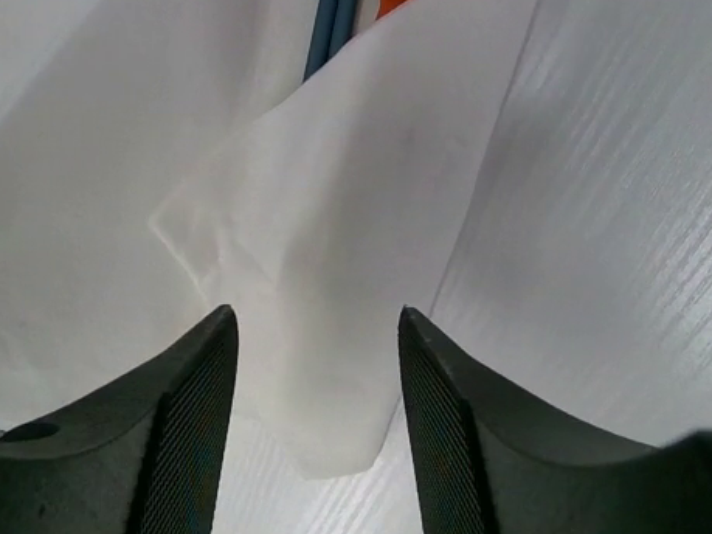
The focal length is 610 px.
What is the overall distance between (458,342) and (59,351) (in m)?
0.15

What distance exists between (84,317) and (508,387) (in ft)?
0.57

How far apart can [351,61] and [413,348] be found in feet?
0.28

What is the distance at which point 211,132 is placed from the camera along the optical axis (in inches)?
7.39

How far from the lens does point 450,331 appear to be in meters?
0.18

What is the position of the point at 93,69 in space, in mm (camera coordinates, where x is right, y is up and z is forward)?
(-87, 65, 194)

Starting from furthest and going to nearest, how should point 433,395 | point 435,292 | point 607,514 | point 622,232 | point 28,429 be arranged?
point 435,292, point 622,232, point 433,395, point 28,429, point 607,514

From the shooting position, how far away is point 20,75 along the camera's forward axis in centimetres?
21.1

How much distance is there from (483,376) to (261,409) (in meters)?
0.13

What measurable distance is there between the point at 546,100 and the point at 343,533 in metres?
0.17

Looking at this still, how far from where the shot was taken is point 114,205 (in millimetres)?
205

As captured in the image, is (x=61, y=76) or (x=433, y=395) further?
(x=61, y=76)

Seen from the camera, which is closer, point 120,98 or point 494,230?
point 494,230

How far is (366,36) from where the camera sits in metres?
0.16

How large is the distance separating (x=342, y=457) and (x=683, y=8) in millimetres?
166

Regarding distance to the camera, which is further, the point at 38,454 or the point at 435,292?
the point at 435,292

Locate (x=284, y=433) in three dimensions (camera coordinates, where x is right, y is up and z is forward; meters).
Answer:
(-0.026, -0.060, 0.219)

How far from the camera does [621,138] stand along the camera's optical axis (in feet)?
0.49

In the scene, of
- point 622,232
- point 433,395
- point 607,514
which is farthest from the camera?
point 622,232

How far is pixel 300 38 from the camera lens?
17.1 centimetres

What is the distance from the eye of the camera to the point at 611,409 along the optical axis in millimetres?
174

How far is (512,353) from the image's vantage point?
17.9 centimetres

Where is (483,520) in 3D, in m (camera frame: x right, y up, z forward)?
(0.015, -0.030, 0.073)
